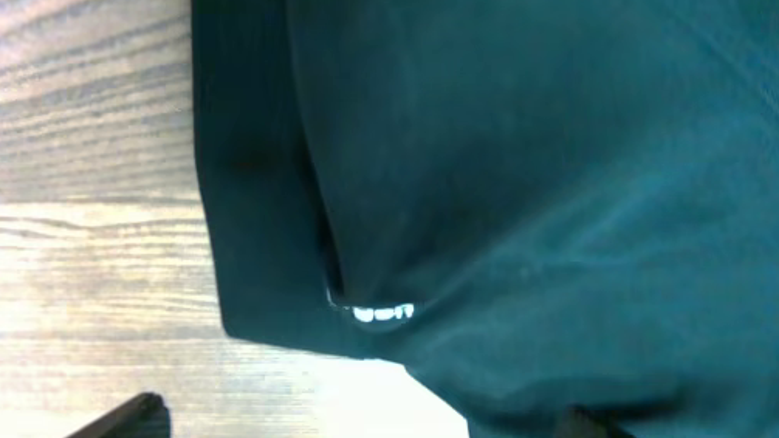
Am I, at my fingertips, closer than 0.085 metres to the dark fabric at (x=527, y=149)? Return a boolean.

false

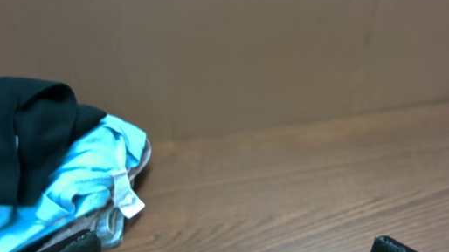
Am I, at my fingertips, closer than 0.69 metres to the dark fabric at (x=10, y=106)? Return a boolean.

true

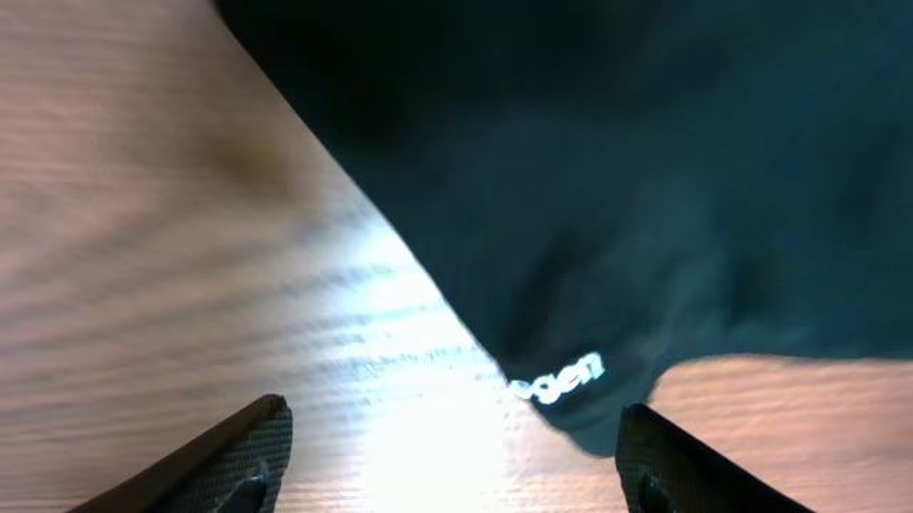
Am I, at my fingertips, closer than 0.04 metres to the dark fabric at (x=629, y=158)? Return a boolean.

false

